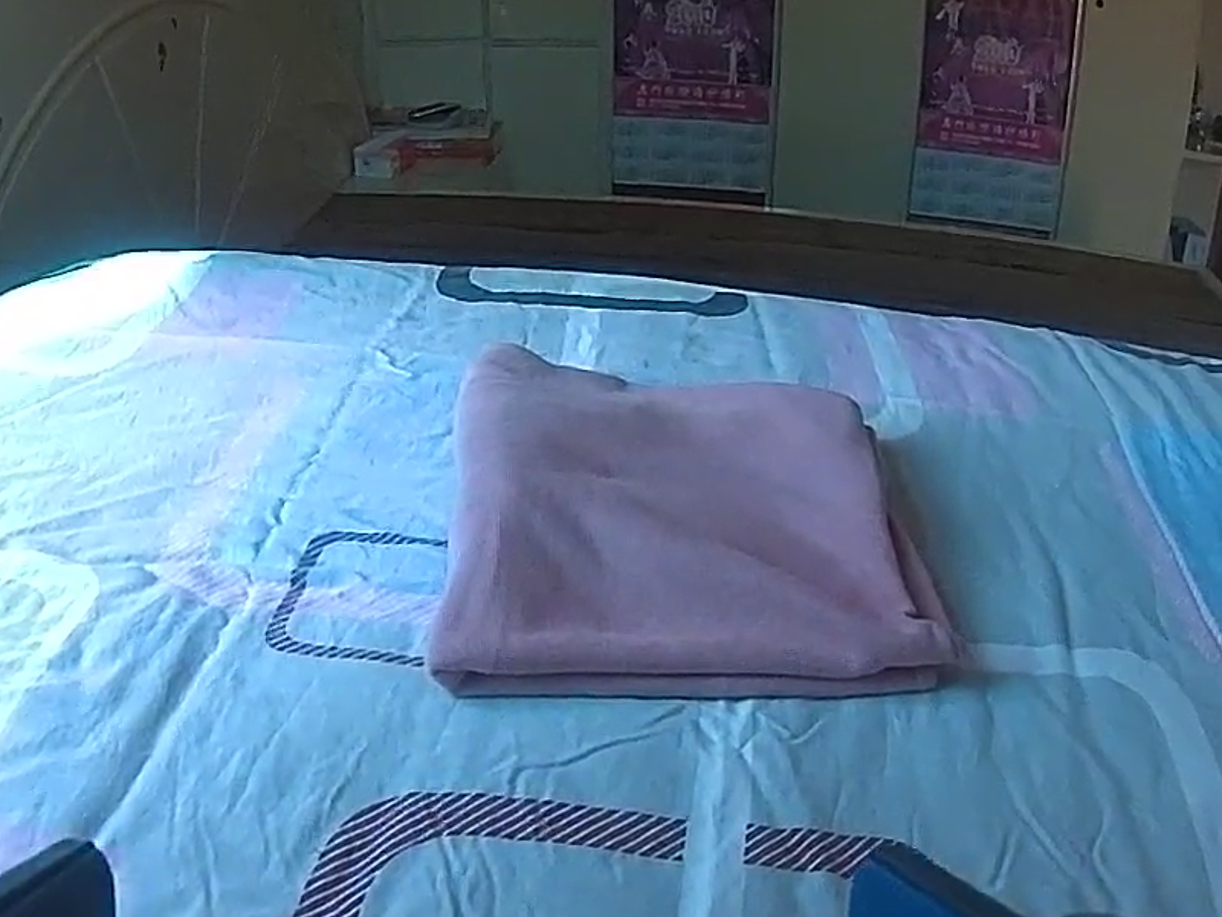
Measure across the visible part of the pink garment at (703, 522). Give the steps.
Real size ~ 23.2 cm
Edges: (453, 518), (902, 526)
Size in the image = sqrt((902 - 453)**2 + (526 - 518)**2) = 449 px
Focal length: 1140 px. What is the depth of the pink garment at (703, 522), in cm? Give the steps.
Distance = focal length * real size / size in the image = 1140 * 23.2 / 449 = 58.9 cm
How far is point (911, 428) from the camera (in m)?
0.720
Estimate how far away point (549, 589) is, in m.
0.524
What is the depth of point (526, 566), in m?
0.530
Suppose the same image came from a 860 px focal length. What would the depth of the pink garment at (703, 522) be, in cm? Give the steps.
Distance = focal length * real size / size in the image = 860 * 23.2 / 449 = 44.4 cm
